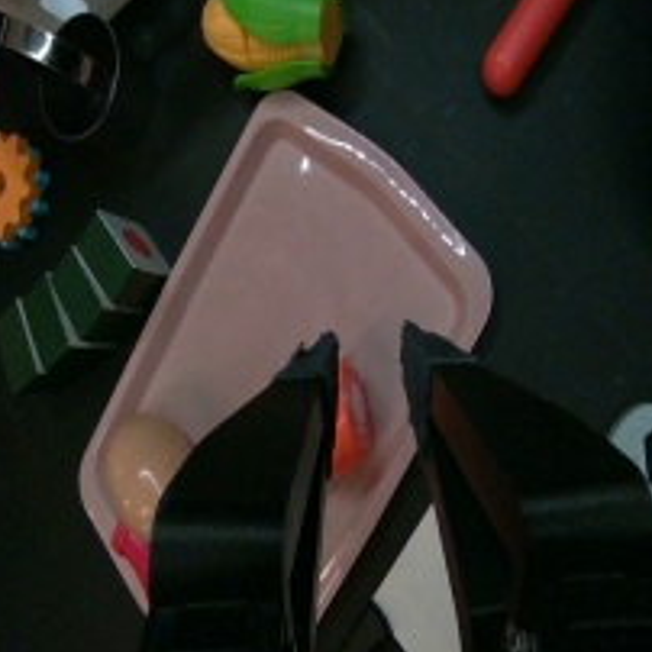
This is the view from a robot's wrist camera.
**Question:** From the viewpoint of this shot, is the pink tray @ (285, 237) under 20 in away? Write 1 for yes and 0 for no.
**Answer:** 1

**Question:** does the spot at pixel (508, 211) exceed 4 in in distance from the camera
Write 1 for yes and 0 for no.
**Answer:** 1

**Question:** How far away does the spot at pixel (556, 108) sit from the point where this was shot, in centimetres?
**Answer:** 23.7 cm or so.

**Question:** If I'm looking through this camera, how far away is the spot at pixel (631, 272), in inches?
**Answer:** I'd say 8.8 in.

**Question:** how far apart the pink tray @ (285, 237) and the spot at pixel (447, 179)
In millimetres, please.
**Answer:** Around 92 mm, point to point.

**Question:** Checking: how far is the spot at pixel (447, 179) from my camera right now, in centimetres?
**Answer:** Depth: 25.5 cm.

